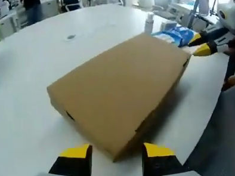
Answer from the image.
Looking through the camera, the closed brown cardboard shoe box near [118, 88] is about 0.198 m away.
Measured from the camera, the point at [148, 165] is 0.076 m away.
When the point at [154, 9] and the point at [209, 53] are compared by camera distance, the farther is the point at [154, 9].
Of the point at [173, 22] and the point at [41, 141], nearest the camera position is the point at [41, 141].
Looking through the camera, the point at [67, 25] is about 0.636 m away.
The estimated depth of the point at [76, 63] from the camera is 0.377 m.
